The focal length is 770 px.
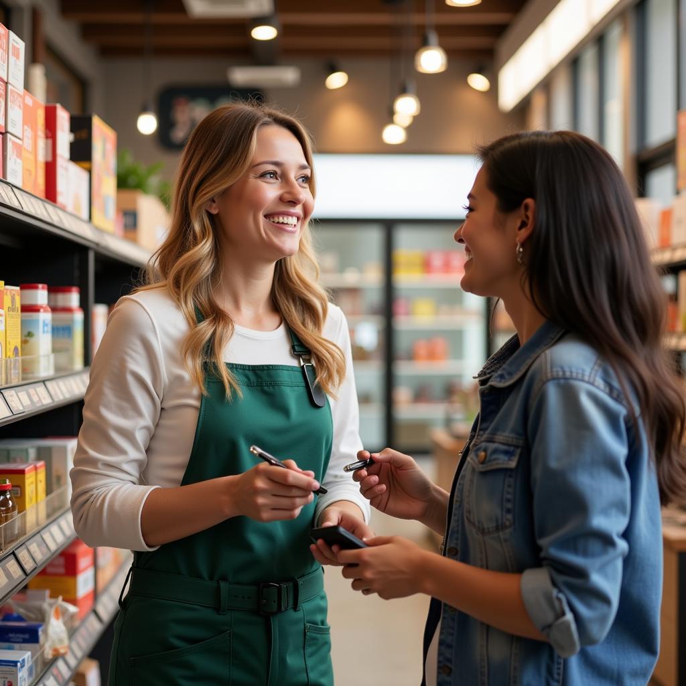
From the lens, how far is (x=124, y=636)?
1.64m

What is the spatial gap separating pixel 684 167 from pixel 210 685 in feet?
11.0

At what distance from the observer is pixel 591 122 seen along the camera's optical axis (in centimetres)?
720

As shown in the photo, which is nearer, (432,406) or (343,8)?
(343,8)

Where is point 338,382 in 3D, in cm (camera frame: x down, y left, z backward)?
(10, 1, -187)

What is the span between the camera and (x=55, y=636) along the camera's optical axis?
226cm

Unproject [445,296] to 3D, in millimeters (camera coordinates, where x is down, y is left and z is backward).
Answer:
(-589, -1293, -9734)

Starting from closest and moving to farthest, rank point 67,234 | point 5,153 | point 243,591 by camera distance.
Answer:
point 243,591 < point 5,153 < point 67,234

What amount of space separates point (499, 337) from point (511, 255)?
301 inches

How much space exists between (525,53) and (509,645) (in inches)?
269

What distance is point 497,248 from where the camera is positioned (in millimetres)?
1344

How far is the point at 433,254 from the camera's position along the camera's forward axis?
950 cm

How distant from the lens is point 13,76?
79.6 inches

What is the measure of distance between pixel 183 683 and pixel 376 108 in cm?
800

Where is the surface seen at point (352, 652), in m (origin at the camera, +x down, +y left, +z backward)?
(1.59, -0.05, -3.94)

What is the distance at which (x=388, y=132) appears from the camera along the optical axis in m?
7.49

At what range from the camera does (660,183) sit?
5.89 meters

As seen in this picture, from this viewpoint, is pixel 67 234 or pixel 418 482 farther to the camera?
pixel 67 234

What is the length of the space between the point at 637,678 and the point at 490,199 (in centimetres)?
84

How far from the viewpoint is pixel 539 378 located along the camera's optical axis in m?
1.19

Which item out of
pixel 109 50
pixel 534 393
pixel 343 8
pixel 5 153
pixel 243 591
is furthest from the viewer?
pixel 109 50

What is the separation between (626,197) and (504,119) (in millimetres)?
8063

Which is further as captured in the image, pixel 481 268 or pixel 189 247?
pixel 189 247
